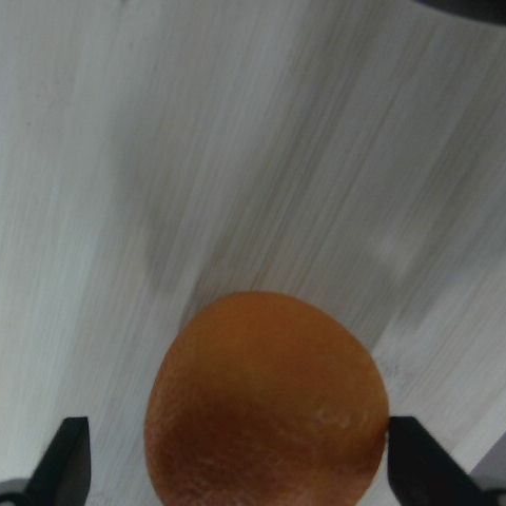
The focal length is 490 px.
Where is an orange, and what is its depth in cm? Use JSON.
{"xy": [267, 413], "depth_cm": 13.1}
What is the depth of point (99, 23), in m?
0.140
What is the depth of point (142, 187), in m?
0.162
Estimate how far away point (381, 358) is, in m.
0.193
